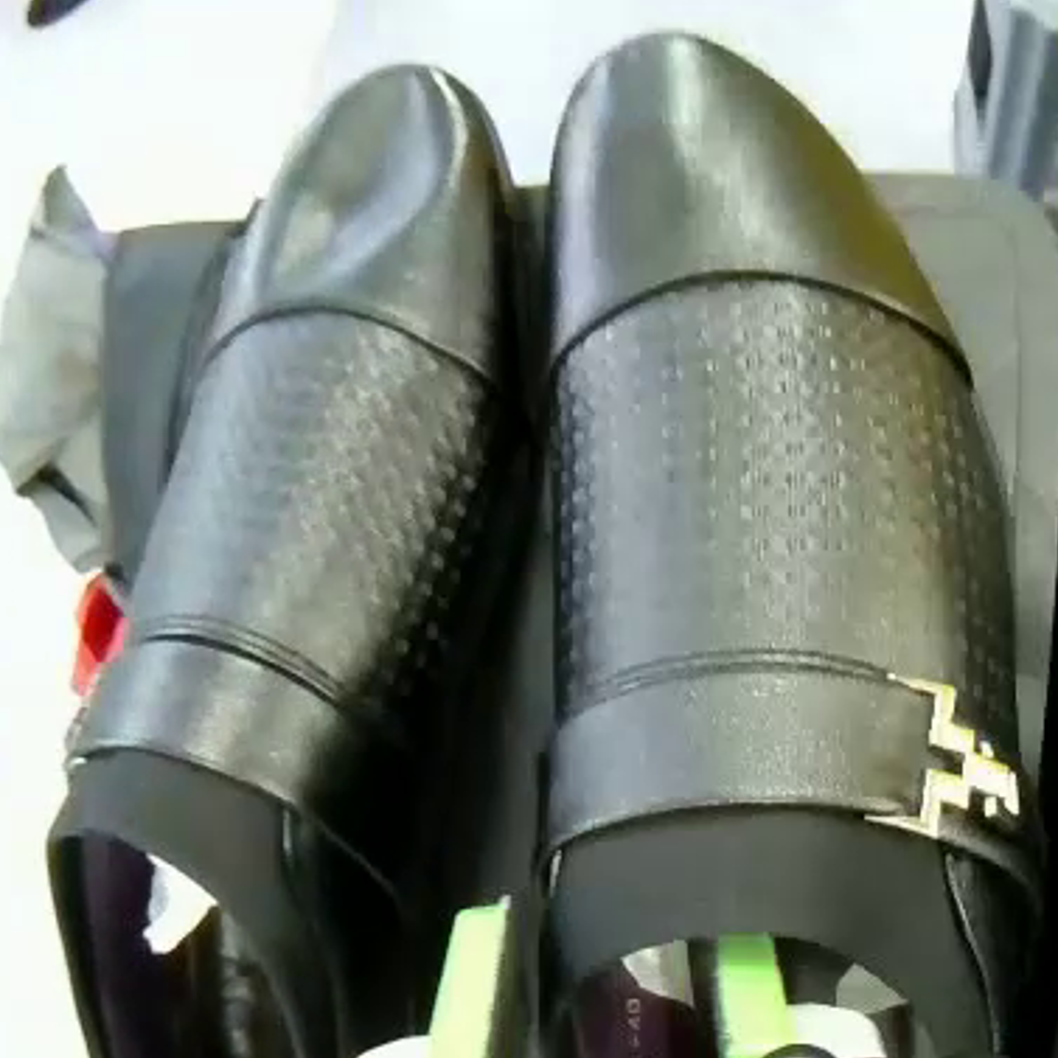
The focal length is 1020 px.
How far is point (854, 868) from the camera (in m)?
0.128
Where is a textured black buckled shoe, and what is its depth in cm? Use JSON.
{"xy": [784, 747], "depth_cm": 13.6}
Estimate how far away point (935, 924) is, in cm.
12.9
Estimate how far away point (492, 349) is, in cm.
20.1
